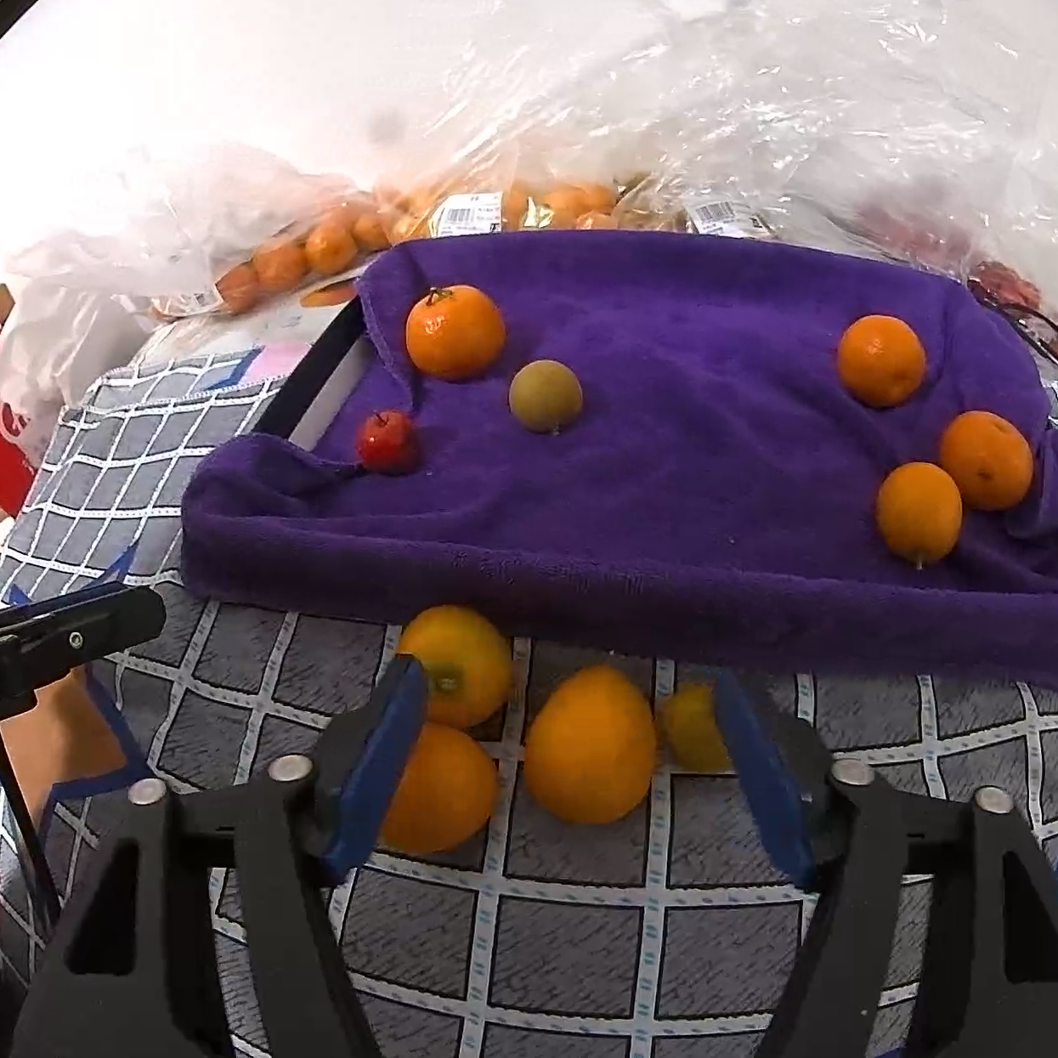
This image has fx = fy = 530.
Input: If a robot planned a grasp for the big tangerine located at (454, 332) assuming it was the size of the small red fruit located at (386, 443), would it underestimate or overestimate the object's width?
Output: Underestimate.
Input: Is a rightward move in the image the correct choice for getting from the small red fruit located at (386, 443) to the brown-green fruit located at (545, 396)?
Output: Yes.
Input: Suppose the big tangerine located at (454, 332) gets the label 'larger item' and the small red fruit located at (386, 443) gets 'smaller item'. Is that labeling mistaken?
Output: No.
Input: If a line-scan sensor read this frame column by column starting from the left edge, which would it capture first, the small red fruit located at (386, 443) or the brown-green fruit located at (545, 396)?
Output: The small red fruit.
